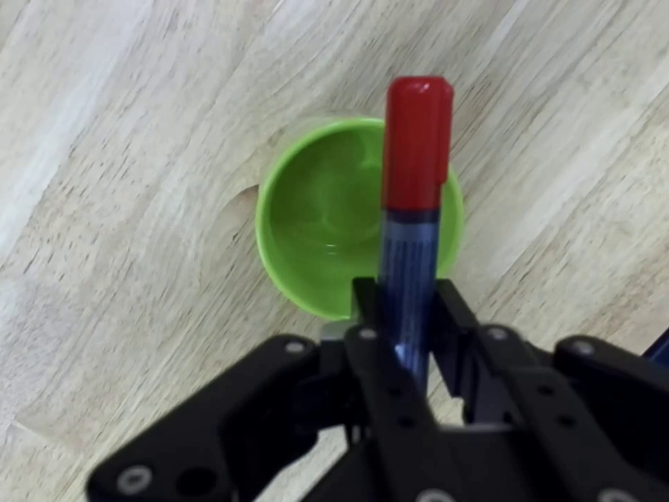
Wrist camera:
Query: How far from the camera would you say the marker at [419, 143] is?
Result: 14.5cm
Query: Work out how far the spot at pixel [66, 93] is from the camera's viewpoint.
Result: 26.7cm
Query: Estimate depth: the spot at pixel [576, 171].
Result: 31.4cm
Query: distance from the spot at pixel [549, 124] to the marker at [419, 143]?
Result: 19.2cm
